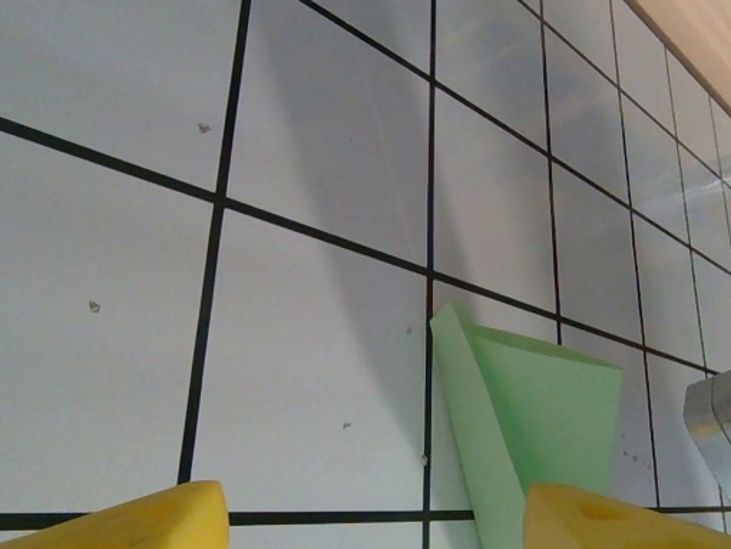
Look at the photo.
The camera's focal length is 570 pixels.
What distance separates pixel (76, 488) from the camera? approximately 0.143 m
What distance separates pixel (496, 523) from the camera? approximately 0.223 m
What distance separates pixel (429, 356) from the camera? approximately 0.237 m
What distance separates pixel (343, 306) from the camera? approximately 0.214 m
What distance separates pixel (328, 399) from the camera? approximately 0.200 m
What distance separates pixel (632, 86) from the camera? approximately 0.451 m
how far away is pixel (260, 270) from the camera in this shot approximately 0.194 m
